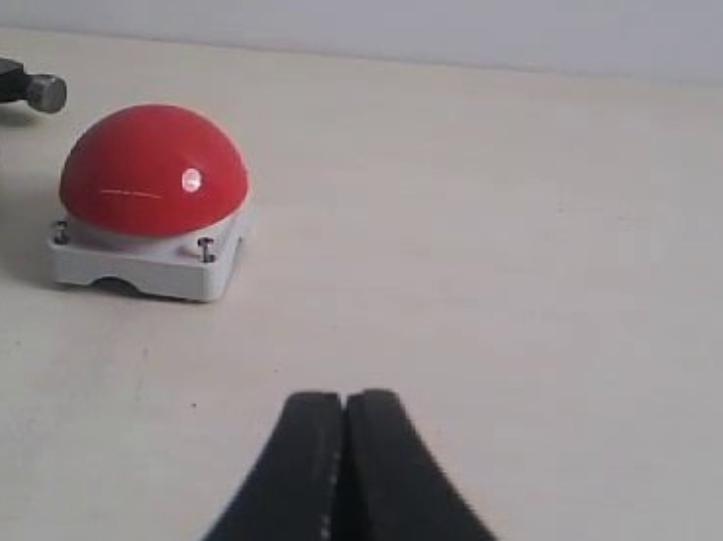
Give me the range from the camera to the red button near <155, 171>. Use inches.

about 17.7 inches

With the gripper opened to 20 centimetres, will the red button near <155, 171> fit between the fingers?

yes

